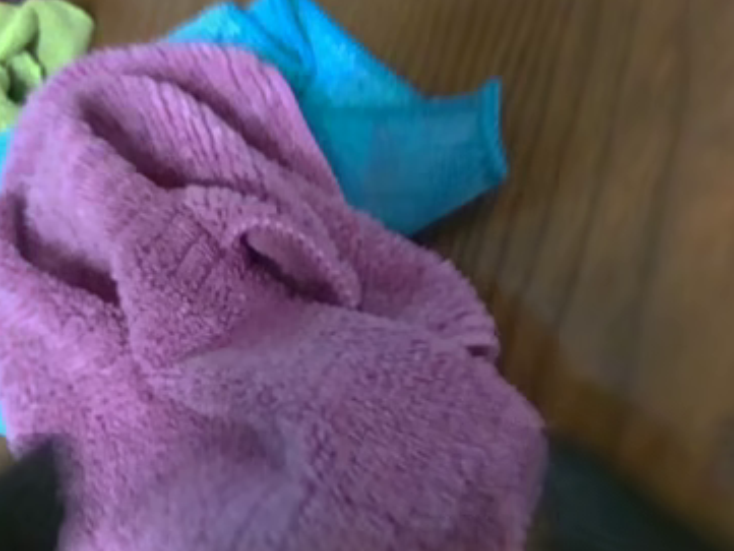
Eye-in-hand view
Find the depth of point (635, 251).
5.8 in
Of point (554, 430) and point (468, 515), which has the smaller depth?
Point (468, 515)
whats closer to the camera point (330, 521) or point (651, 204)
Point (330, 521)
Give me the range from the camera to point (653, 35).
6.1 in
What's the distance from my viewpoint to point (393, 135)?
6.9 in
